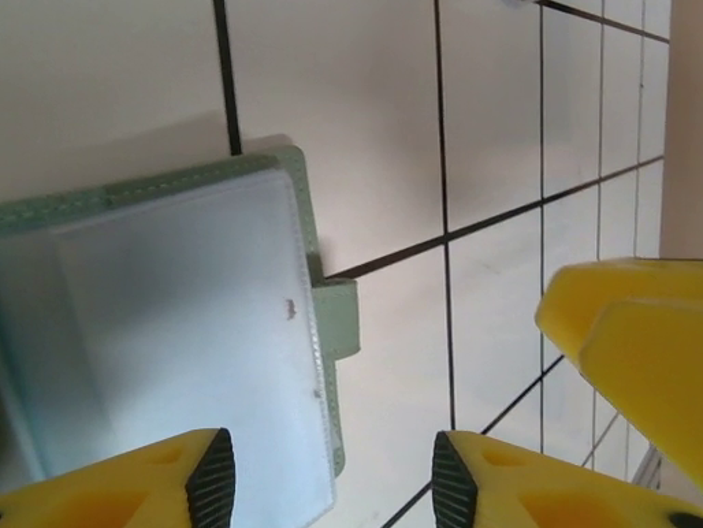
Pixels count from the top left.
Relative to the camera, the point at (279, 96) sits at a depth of 14 centimetres.
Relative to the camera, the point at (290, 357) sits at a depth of 14 centimetres.
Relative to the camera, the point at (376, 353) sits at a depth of 19 centimetres.
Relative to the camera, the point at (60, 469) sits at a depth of 10 centimetres.
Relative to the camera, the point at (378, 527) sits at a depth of 20 centimetres.
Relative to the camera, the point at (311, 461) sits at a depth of 15 centimetres.
